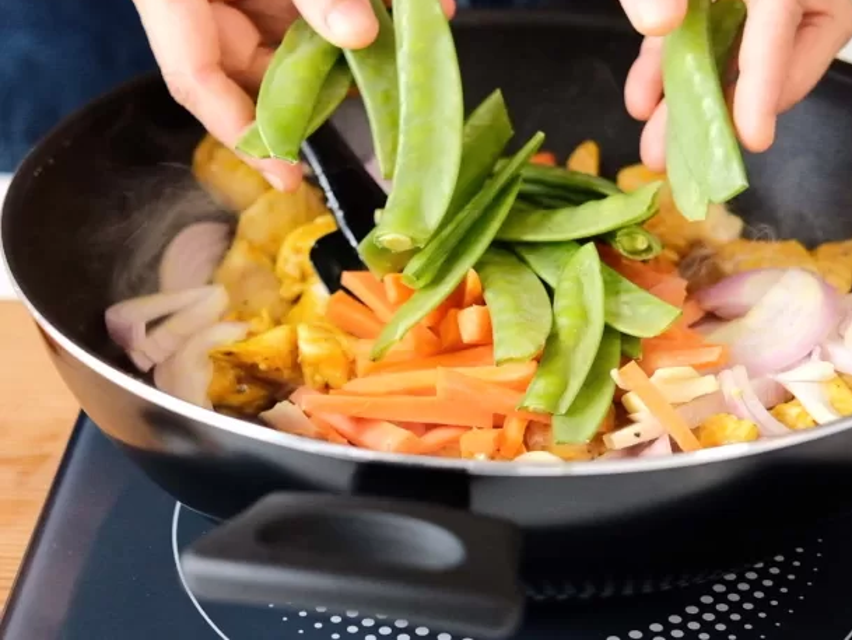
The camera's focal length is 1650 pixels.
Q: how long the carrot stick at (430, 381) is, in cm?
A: 5.9 centimeters, roughly.
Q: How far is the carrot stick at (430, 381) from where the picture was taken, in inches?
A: About 17.2 inches from the camera.
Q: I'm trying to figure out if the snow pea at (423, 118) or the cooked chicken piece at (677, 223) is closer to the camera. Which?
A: The snow pea, it seems.
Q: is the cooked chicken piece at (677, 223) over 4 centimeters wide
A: no
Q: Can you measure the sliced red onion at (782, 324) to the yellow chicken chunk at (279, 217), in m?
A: I get 0.164 meters.
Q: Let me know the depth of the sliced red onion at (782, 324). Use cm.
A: About 46.9 centimeters from the camera.
